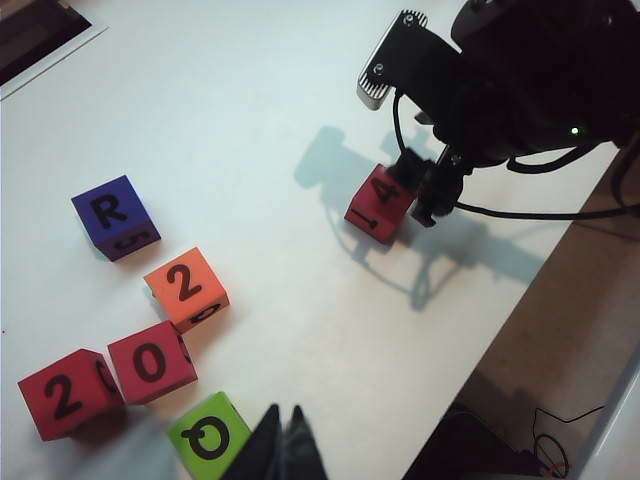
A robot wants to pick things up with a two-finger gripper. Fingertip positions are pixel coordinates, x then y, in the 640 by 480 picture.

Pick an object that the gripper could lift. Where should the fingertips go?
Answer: [[82, 240], [156, 204]]

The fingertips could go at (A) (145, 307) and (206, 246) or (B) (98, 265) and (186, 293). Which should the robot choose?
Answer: A

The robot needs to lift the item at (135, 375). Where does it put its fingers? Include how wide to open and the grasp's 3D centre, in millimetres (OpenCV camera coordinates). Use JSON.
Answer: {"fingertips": [[148, 317], [201, 337]], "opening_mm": 50, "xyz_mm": [-137, 77, 407]}

